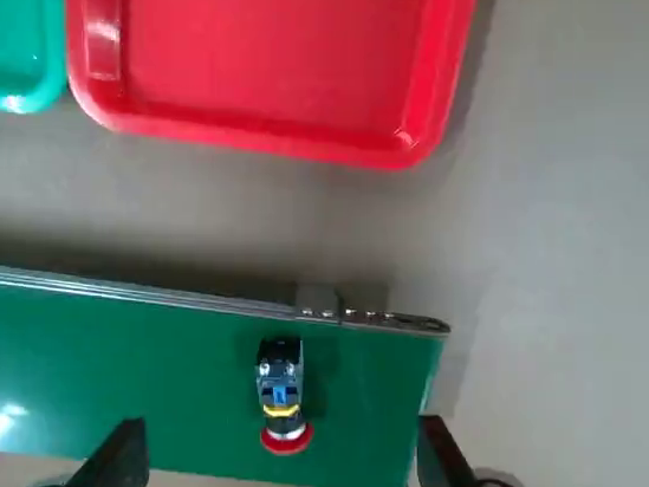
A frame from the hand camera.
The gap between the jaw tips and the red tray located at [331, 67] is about 264 mm.
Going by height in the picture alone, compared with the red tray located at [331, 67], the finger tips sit lower.
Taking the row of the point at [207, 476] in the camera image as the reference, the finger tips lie above it.
